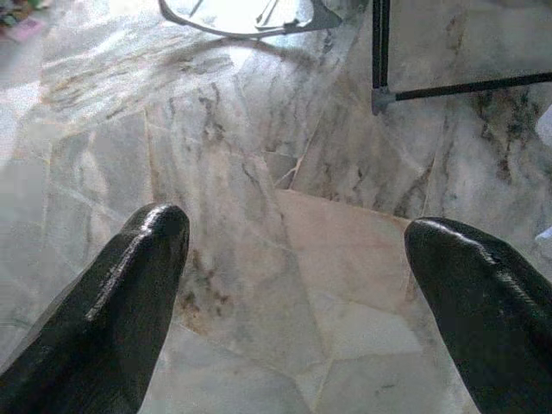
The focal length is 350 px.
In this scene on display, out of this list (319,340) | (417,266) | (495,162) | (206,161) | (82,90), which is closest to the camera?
(417,266)

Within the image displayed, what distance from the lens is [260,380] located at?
67.4 cm

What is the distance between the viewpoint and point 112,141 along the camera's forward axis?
1040 millimetres

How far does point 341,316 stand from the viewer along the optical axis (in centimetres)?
70.3

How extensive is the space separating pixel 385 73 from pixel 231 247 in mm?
551

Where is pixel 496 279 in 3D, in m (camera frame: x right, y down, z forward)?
(0.041, 0.014, 0.068)

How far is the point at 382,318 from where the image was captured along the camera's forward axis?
69.0cm

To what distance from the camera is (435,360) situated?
64.3 cm

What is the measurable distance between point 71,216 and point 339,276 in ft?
2.35

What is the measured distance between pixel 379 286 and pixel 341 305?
0.289ft

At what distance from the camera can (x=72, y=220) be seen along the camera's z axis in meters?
0.93

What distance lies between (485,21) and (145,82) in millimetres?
1050

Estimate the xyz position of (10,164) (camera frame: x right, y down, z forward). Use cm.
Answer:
(-82.5, -13.2, 107.0)

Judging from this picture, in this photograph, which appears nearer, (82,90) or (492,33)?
(492,33)

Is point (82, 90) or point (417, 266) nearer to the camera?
point (417, 266)

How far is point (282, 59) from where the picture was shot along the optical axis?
3.568 ft

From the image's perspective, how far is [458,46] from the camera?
1.00 metres

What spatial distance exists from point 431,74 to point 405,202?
411mm

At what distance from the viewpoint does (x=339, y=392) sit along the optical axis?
2.113 ft

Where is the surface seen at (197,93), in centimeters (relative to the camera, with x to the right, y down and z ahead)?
(-25.8, -34.8, 107.7)

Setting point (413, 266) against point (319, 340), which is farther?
point (319, 340)

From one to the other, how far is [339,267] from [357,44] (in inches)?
27.76

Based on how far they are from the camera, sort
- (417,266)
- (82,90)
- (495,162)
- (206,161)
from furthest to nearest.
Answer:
(82,90)
(206,161)
(495,162)
(417,266)
